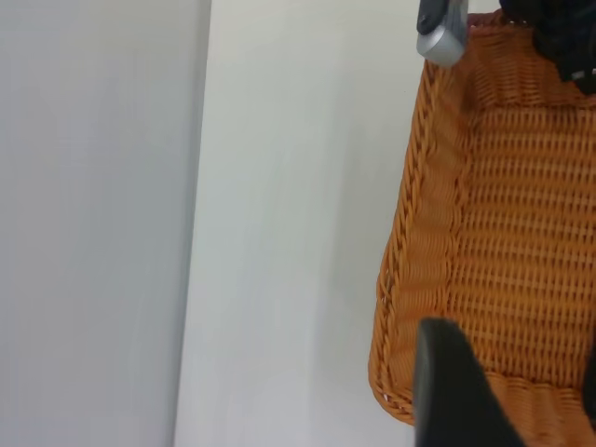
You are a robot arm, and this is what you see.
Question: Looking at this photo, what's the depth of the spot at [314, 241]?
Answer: About 0.547 metres

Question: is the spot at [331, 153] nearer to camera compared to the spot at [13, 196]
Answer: No

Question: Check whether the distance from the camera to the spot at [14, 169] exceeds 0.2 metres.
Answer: Yes

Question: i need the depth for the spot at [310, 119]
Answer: About 0.559 metres

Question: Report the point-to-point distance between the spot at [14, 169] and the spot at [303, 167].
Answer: About 0.250 metres

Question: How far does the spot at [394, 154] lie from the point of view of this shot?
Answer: About 0.519 metres

